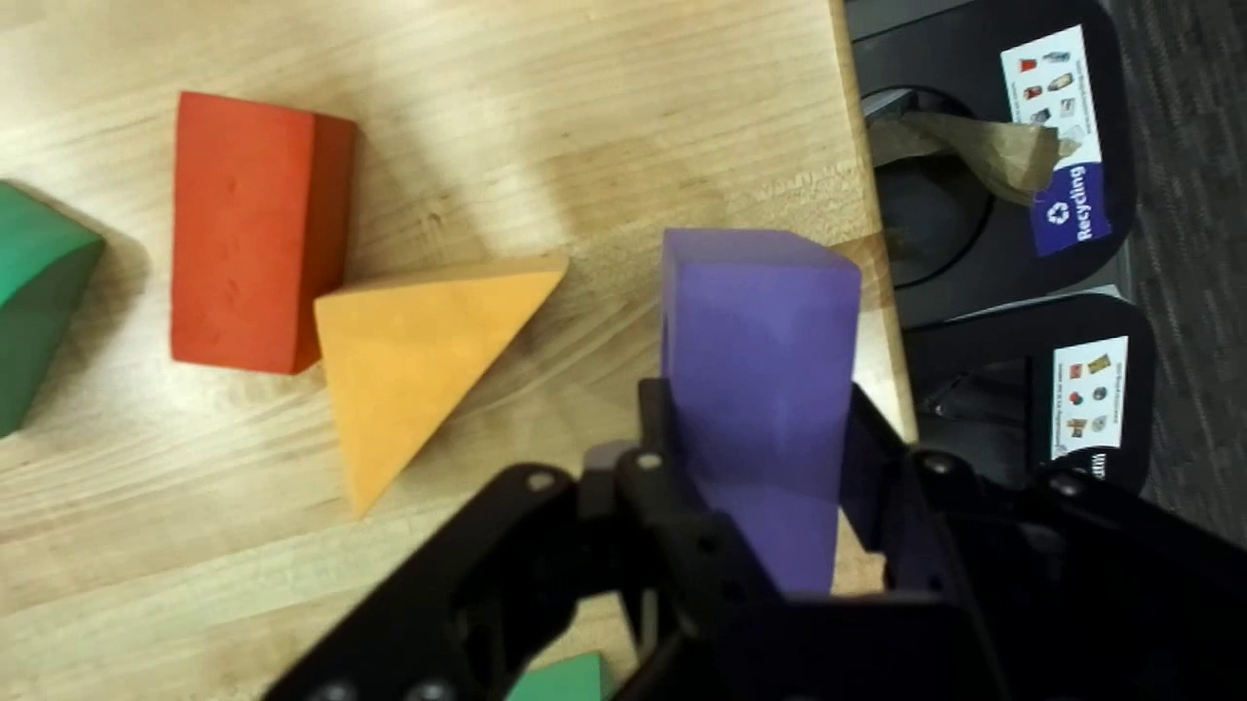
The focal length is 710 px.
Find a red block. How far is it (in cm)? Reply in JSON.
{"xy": [266, 157], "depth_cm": 19.6}
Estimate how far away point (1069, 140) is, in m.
0.70
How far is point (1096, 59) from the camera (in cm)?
68.5
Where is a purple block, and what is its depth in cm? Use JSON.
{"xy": [760, 290], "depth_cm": 15.0}
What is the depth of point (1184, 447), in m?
1.39
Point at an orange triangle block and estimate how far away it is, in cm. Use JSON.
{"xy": [417, 329], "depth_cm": 21.2}
